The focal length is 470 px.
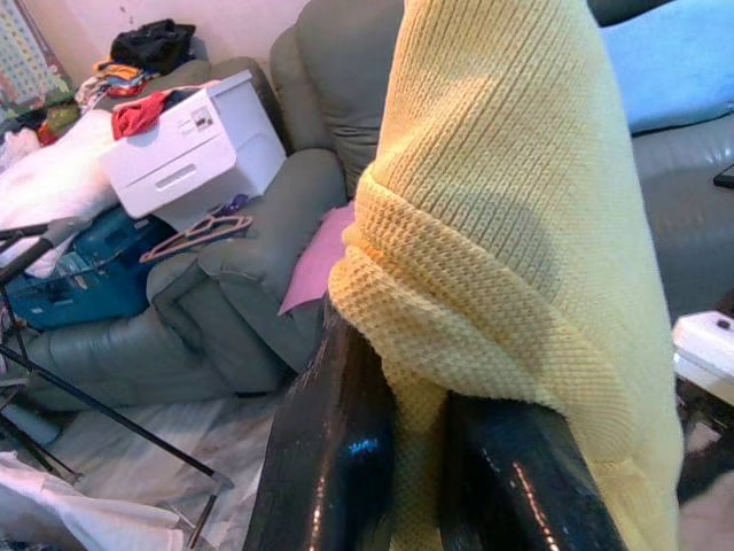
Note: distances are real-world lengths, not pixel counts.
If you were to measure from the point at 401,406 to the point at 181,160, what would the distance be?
120.8cm

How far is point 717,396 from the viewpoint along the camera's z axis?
230 mm

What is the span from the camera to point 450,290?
6.2 centimetres

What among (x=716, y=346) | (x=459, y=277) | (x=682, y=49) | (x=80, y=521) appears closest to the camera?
(x=459, y=277)

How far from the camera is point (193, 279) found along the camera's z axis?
116.3cm

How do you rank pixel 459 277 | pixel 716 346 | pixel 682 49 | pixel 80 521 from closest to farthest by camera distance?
pixel 459 277 → pixel 716 346 → pixel 80 521 → pixel 682 49

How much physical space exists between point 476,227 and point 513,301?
1.1 centimetres

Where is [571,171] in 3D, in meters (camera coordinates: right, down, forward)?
(0.033, -0.017, 0.076)

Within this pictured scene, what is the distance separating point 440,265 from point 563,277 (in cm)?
2.2

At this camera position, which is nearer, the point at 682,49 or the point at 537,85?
the point at 537,85

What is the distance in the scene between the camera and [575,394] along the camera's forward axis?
6.6 centimetres

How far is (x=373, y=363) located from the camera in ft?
0.214

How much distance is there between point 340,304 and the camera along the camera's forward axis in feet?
0.222

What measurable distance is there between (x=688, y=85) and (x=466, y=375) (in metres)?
1.232

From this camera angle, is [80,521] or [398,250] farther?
[80,521]

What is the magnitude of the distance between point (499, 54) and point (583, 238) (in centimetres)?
3.2

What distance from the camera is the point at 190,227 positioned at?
121.9 cm

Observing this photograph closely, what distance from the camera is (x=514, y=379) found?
2.41 inches

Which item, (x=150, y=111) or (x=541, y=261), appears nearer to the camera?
(x=541, y=261)

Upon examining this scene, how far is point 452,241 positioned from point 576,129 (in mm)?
35

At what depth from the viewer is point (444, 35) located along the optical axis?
0.074 m

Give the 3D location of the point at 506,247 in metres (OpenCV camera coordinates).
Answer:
(0.019, -0.004, 0.065)

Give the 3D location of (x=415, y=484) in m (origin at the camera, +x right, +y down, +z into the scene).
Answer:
(0.007, 0.031, 0.067)
